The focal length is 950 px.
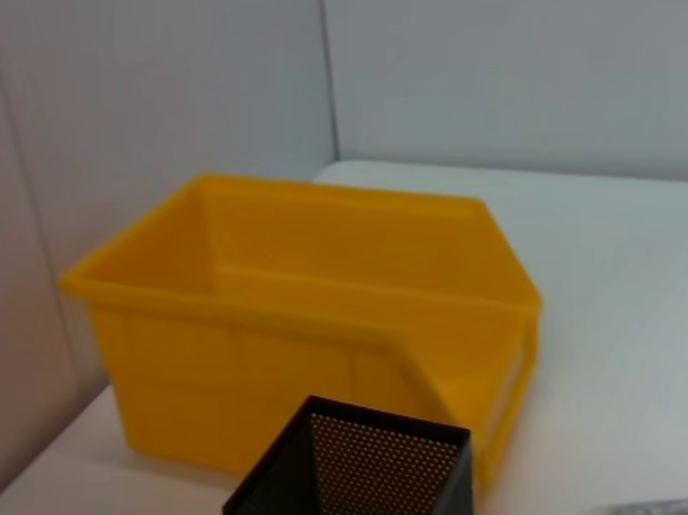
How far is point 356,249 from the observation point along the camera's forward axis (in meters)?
0.569

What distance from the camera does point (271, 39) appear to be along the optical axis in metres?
0.796

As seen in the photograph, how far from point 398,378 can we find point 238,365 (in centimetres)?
8.8

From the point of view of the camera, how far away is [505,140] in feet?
2.878

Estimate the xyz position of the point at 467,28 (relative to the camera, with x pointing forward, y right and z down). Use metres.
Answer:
(0.838, 0.110, -0.203)

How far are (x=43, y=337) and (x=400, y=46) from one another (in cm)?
44.2

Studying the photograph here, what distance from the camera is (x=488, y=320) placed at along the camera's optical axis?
54.7 centimetres

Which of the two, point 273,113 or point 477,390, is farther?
point 273,113

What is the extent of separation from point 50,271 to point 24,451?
106mm

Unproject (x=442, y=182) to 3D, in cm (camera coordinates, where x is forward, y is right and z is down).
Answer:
(86.3, 9.0, -6.9)

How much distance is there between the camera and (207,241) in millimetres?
601

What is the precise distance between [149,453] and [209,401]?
0.072m

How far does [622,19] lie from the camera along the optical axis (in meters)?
0.791

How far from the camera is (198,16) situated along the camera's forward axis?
69.2 cm

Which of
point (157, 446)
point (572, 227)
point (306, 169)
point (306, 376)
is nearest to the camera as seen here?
point (306, 376)

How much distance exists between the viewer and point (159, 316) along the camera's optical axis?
0.482 m

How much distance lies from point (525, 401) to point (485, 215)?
12.0 centimetres

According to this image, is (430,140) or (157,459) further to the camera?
(430,140)

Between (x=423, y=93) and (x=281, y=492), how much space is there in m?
0.563

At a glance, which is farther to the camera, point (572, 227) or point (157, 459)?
point (572, 227)

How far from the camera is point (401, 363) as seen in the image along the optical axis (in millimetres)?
431

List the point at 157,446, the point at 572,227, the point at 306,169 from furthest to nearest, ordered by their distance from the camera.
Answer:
the point at 306,169 → the point at 572,227 → the point at 157,446

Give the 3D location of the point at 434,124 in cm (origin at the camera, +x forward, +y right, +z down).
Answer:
(89.3, 8.6, -12.6)
